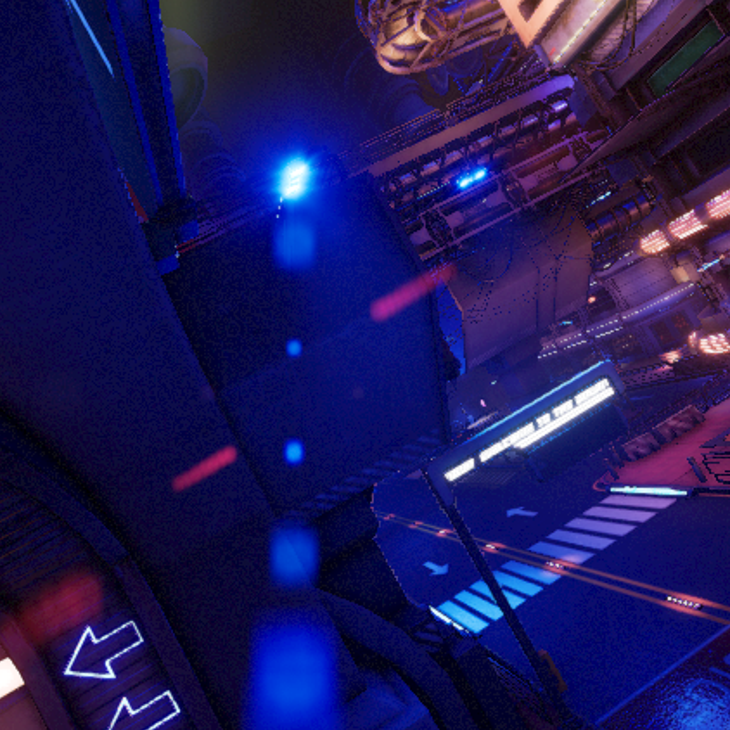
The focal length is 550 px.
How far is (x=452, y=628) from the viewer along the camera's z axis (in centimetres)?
1545

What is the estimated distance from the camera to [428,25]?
100ft

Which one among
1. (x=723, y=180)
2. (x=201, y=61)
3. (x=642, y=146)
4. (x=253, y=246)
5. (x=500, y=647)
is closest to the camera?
(x=253, y=246)

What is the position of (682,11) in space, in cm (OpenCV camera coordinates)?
(995, -1127, 1990)

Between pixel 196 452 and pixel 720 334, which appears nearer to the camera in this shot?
pixel 196 452

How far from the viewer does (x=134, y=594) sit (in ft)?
30.0

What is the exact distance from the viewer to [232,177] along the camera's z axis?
61.7 meters

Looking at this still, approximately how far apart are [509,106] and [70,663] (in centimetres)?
3150

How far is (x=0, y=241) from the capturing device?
4.34 meters

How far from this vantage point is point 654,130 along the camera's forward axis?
21782mm

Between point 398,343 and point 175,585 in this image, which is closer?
point 175,585

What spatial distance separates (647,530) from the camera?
21937 mm

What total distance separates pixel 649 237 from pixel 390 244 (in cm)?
1644

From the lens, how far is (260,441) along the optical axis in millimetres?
11327

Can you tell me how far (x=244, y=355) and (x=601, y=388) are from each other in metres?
8.62

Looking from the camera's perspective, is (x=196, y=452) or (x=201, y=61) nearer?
(x=196, y=452)

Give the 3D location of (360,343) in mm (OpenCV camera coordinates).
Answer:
(-163, -415, 11461)

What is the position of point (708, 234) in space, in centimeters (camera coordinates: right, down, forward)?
(1256, -478, 2283)

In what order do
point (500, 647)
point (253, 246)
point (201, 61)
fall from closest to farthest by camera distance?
point (253, 246) < point (201, 61) < point (500, 647)

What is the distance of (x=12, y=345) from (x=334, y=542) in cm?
971

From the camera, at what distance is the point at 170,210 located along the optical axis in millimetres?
6866

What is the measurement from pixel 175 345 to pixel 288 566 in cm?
500

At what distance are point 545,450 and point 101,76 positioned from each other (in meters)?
11.4
